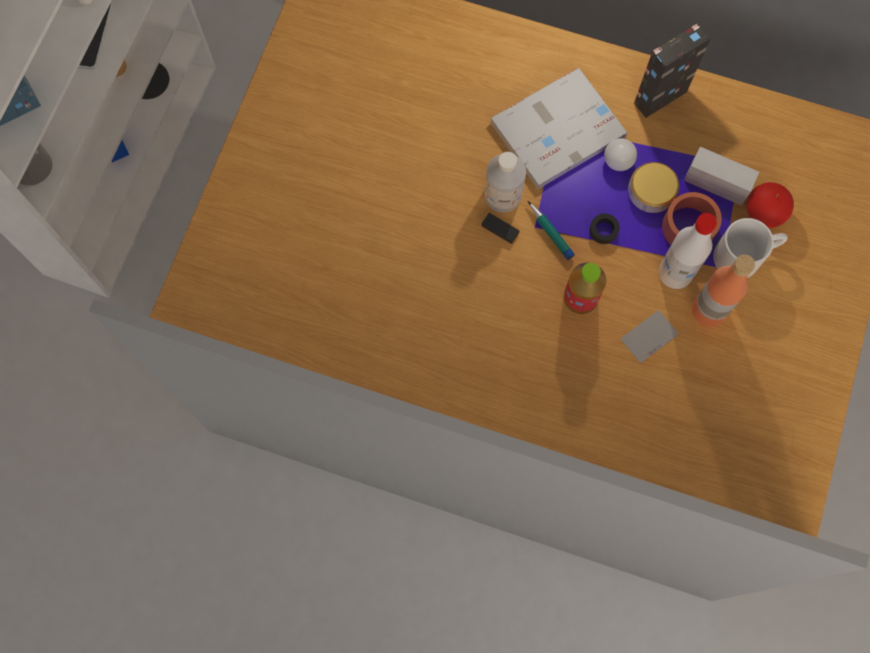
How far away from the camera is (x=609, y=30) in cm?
238.8

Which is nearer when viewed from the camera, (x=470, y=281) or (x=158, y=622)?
(x=470, y=281)

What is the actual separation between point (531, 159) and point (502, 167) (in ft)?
0.495

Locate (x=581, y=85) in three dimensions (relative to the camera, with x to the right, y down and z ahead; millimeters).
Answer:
(265, -435, 2004)

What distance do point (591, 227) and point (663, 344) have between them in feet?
0.779

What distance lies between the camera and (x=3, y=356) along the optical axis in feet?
8.525

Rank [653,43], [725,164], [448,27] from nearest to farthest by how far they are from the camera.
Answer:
[725,164]
[448,27]
[653,43]

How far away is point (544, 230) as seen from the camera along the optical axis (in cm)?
193.3

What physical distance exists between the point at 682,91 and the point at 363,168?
594 mm

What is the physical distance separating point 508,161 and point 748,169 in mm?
428

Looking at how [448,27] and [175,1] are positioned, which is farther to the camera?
[175,1]

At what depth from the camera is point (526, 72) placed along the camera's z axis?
6.680 feet

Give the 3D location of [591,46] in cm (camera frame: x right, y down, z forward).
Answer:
(29.0, -51.8, 205.1)

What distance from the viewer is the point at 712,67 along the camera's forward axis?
2.388 meters

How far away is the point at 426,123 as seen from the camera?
200.6 centimetres

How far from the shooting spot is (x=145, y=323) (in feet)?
5.460

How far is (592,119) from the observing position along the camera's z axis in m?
1.985
